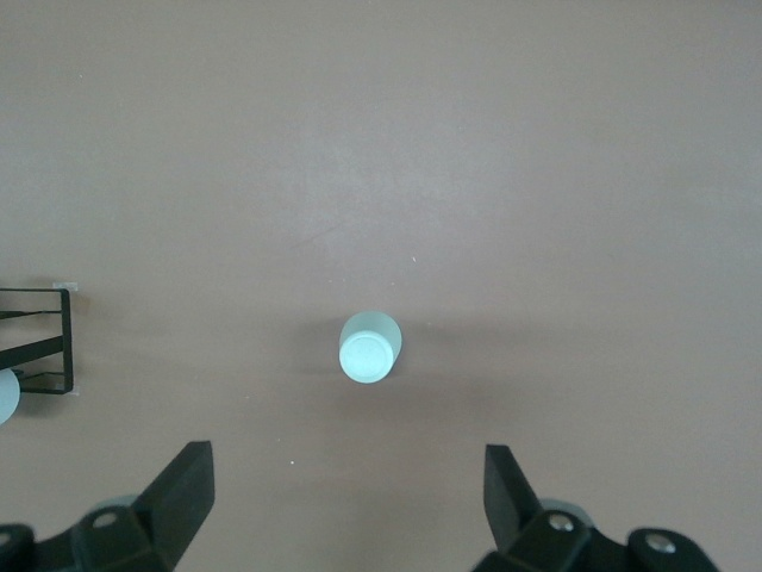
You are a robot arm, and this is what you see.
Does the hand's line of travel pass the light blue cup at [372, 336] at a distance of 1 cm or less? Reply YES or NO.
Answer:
NO
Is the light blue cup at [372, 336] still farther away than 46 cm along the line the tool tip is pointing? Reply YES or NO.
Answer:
NO
